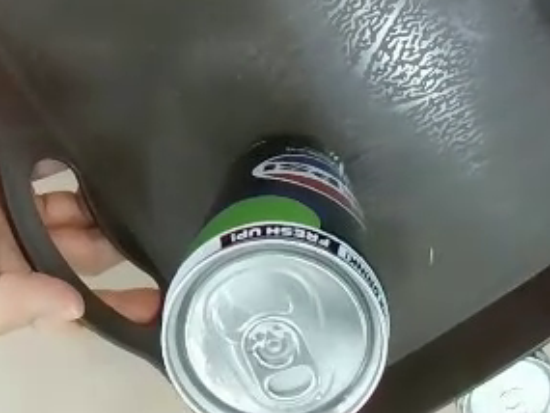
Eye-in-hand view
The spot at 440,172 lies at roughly 31.2 cm from the camera.
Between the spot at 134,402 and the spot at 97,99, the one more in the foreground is the spot at 97,99.
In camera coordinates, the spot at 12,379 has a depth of 50.8 cm.
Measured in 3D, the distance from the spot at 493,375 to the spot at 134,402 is 29.8 cm.
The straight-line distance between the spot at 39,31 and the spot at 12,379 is 31.8 cm.
